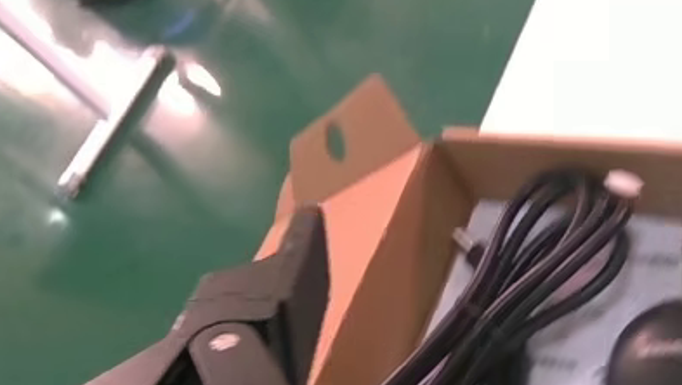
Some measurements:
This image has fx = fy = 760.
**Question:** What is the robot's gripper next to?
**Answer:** The gripper is next to the side of an open cardboard box.

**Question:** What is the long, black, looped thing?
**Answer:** A bundled cable

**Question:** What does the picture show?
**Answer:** A dark gripper is by an open cardboard box holding a bundled black cable and a rounded black object, with a shiny green floor below.

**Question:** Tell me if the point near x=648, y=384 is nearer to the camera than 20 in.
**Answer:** Yes.

